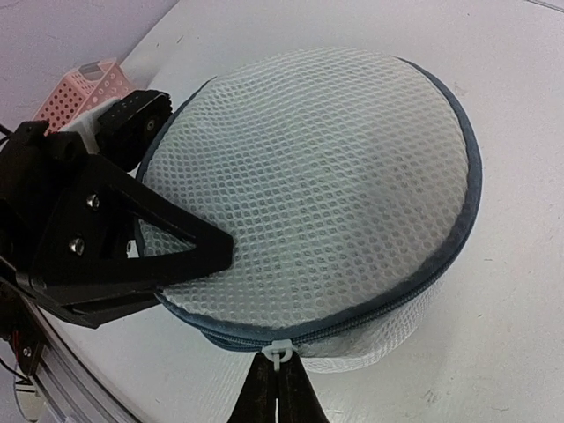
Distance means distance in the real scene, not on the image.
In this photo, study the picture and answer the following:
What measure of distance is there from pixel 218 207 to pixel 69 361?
31.7 cm

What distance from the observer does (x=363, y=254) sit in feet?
0.327

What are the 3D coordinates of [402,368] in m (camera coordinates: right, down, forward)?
(0.091, 0.113, 0.186)

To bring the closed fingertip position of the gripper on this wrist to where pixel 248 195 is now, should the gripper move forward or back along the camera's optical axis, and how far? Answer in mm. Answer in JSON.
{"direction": "forward", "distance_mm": 30}

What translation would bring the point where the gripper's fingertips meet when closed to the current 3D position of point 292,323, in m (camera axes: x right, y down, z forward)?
(0.005, -0.015, 0.000)

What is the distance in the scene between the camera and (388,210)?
104 millimetres

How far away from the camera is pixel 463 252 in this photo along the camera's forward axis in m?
0.204

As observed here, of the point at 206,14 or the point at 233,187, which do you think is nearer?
the point at 233,187

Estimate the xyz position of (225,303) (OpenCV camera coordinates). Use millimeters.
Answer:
(-18, 33, 105)

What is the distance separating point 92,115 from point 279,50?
0.295 meters

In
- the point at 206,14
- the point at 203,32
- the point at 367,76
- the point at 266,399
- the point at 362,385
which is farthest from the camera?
the point at 206,14

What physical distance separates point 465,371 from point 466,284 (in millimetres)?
66

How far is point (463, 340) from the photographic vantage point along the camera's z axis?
0.585 ft

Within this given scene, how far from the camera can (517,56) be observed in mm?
252

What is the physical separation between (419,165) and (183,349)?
9.47 inches

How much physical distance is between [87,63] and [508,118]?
705mm

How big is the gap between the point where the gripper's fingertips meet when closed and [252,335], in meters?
0.013

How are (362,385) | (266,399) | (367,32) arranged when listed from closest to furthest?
(266,399)
(362,385)
(367,32)

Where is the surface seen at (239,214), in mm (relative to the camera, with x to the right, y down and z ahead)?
(-15, 1, 122)

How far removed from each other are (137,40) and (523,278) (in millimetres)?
783

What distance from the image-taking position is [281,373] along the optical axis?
0.078m

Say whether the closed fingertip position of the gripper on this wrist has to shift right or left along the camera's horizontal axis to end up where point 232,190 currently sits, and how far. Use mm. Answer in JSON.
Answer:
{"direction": "left", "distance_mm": 19}

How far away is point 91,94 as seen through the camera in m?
0.345

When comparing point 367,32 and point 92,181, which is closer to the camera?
point 92,181

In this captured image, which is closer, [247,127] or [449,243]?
[449,243]

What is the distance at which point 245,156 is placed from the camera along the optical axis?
0.134 m

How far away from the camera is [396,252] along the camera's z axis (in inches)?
3.84
